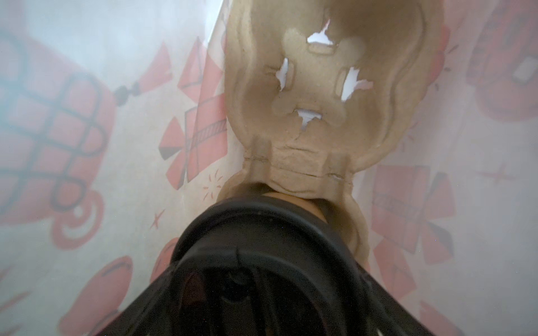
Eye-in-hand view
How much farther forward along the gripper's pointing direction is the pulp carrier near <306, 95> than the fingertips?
0.065 metres

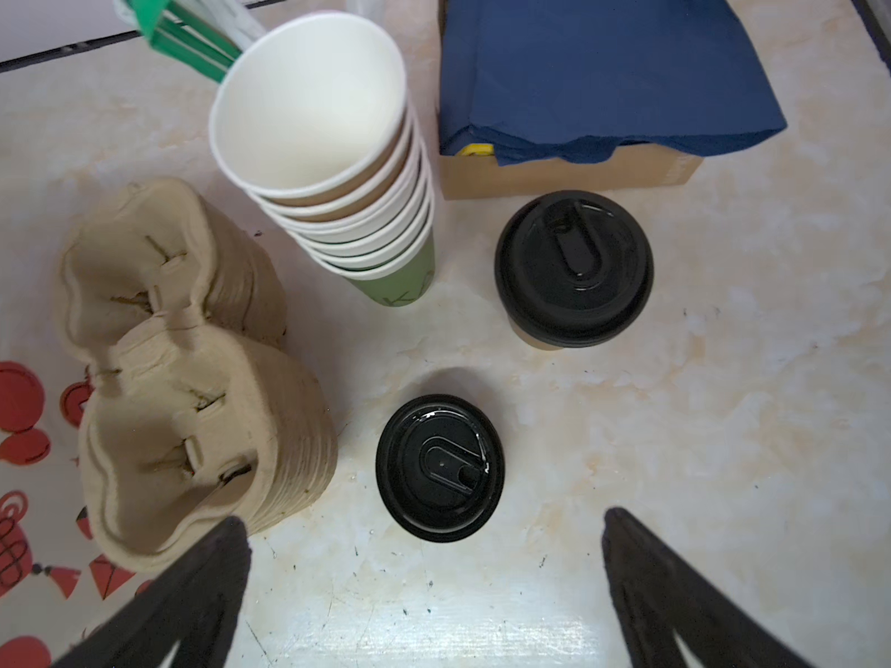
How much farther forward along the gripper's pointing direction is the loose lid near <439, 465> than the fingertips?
0.140 metres

